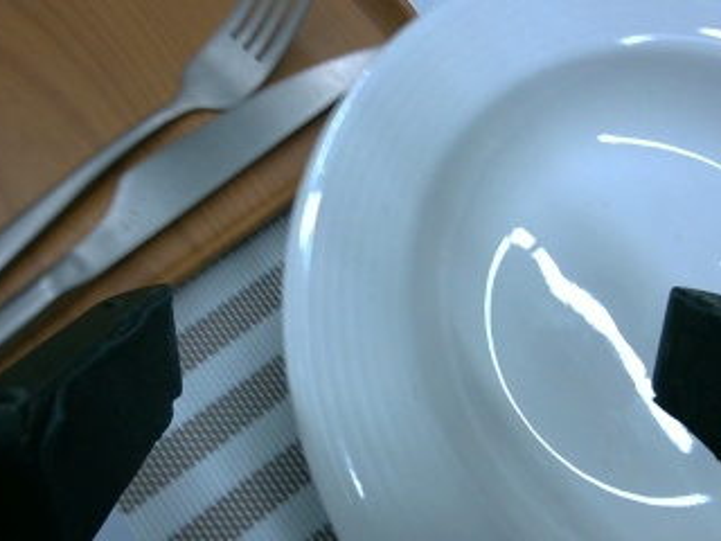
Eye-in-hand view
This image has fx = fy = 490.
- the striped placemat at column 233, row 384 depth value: 14.2 cm.
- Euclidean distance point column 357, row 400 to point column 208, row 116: 10.5 cm.
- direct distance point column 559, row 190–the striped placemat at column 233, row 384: 11.5 cm.
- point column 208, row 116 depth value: 16.0 cm.
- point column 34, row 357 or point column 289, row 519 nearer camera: Point column 34, row 357.
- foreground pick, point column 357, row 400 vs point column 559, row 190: Point column 357, row 400.
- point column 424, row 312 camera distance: 12.7 cm.
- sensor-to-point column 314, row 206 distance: 11.9 cm.
